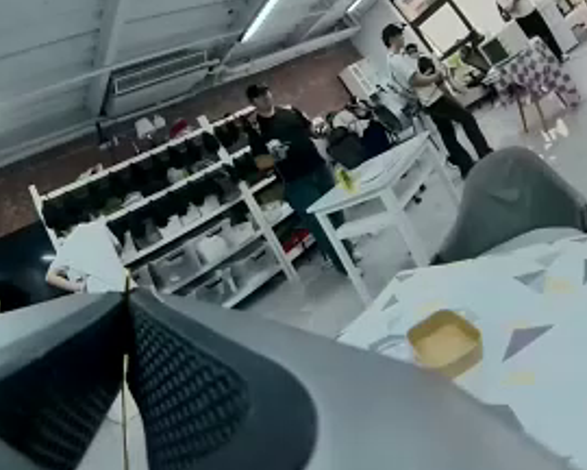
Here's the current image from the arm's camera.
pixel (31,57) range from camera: 1.774 metres.
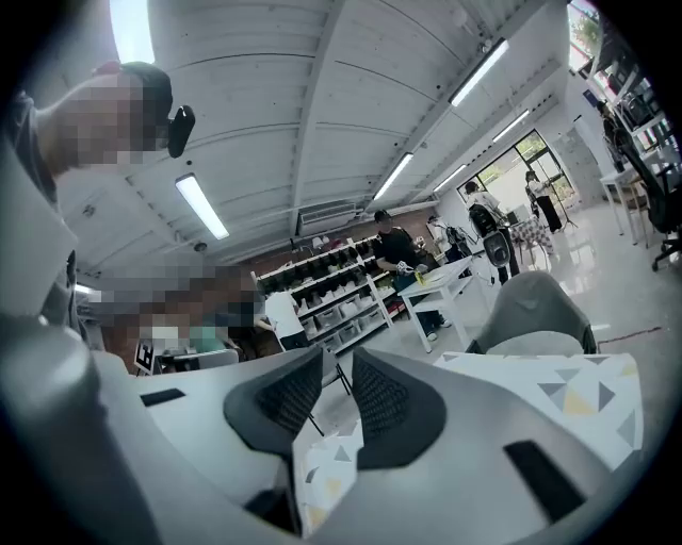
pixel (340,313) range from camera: 2.780 metres.
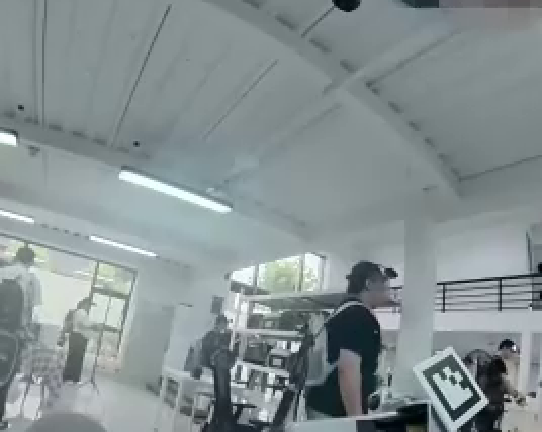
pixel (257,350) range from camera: 3.478 metres.
